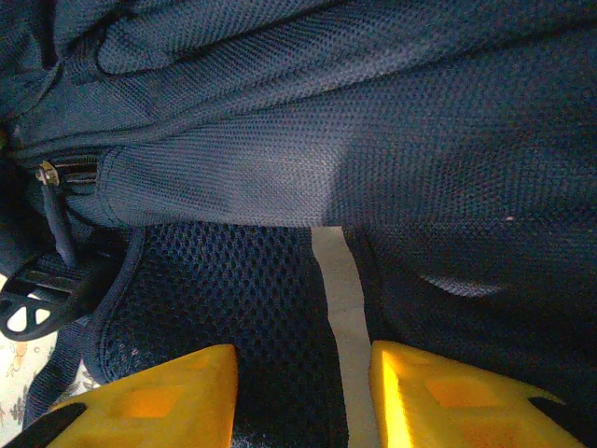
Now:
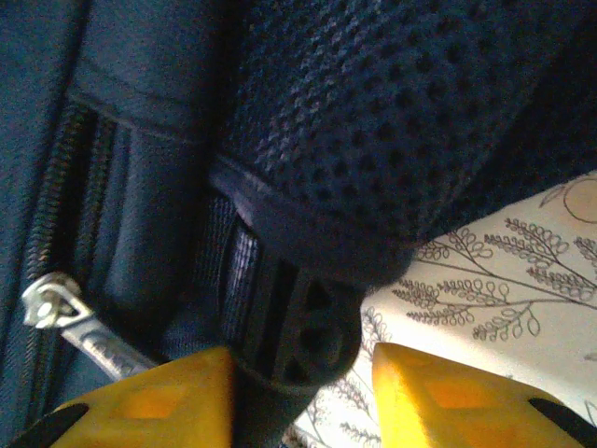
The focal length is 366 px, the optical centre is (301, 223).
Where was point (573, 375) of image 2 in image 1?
out of view
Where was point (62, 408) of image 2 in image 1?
on the gripper
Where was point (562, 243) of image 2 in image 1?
out of view
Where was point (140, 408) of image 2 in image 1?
on the gripper
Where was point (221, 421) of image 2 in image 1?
on the gripper
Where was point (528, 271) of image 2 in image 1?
out of view
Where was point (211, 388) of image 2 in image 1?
on the gripper
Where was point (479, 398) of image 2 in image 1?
on the gripper
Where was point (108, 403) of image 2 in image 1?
on the gripper
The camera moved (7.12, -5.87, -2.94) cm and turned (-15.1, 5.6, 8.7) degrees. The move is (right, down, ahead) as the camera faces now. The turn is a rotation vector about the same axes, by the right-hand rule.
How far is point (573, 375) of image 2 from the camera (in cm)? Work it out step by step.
In image 1: out of view, so can't triangulate
Estimated depth ≈ 9.2 cm
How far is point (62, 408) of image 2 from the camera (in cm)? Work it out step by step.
In image 1: it moves with the camera, so can't triangulate
Estimated depth ≈ 6.3 cm
